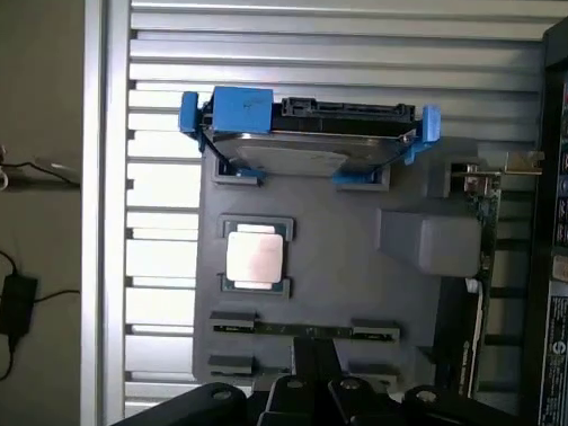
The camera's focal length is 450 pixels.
[request] Tell me the distance between the camera and the point at (458, 364).
A) 28.4 cm
B) 59.4 cm
[reply] A
[request] I'd like to know the distance between the point at (458, 364) and the point at (318, 335).
A) 5.0 cm
B) 49.3 cm
C) 10.7 cm
D) 23.0 cm
[reply] C
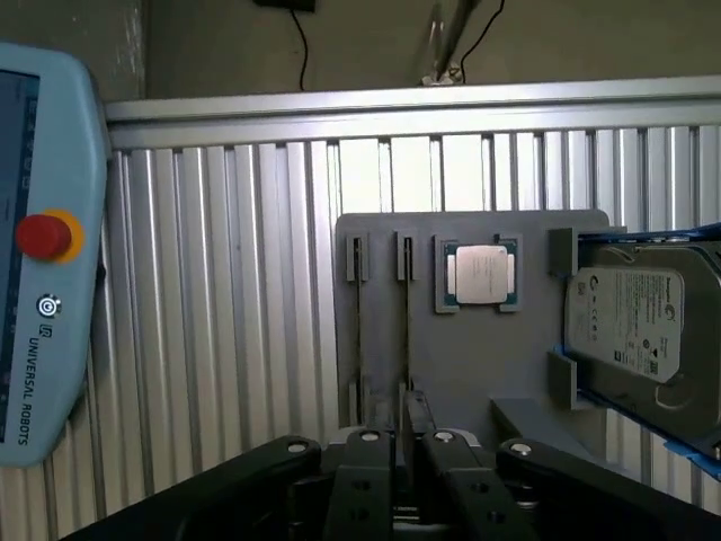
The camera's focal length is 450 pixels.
[request] Tell me the distance between the camera and the point at (336, 54).
A) 54.5 cm
B) 114.9 cm
[reply] B
[request] I'd like to know the distance between the point at (89, 127) and the point at (597, 115).
A) 4.3 cm
B) 37.2 cm
C) 18.2 cm
D) 8.9 cm
[reply] B
